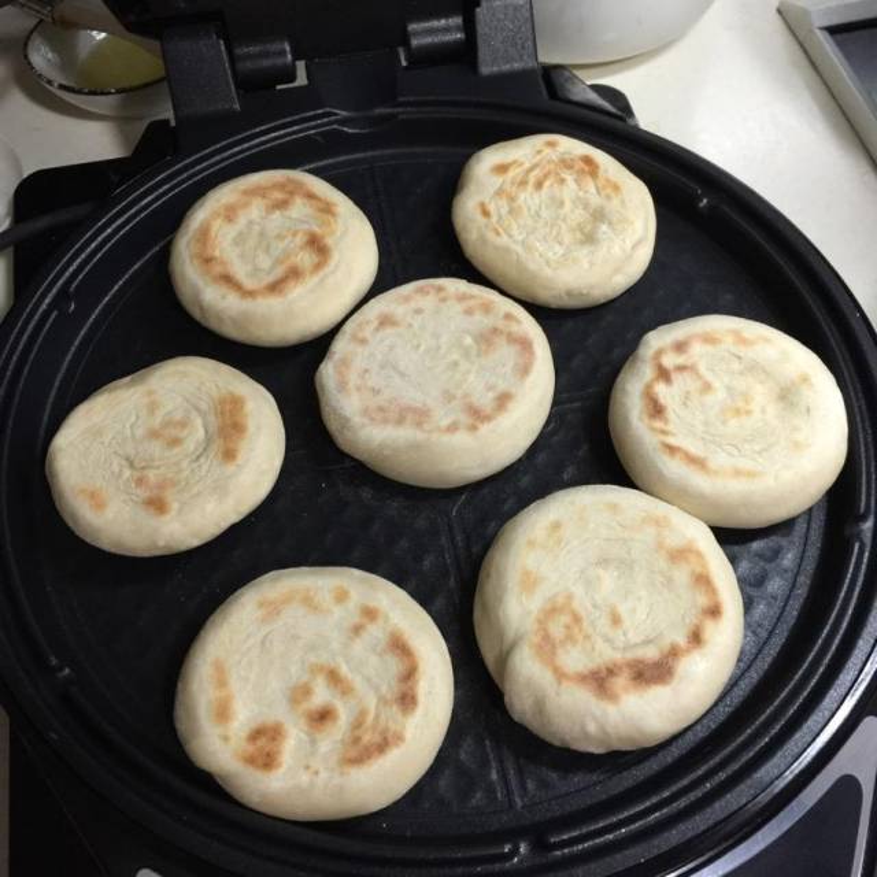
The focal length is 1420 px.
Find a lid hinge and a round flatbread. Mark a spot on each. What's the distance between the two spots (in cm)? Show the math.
Lid hinge: at (199, 71), depth ≈ 61.4 cm
Round flatbread: at (317, 694), depth ≈ 51.8 cm
Difference across the image ≈ 25.9 cm
Depth difference = 61.4 - 51.8 = 9.6 cm
Total distance = √(difference across the image² + depth difference²) = √(25.9² + 9.6²) = 27.6 cm
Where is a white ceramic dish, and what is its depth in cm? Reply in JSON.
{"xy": [65, 69], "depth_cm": 73.3}
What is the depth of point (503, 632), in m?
0.53
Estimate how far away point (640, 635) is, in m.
0.53
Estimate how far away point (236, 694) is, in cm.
51.8
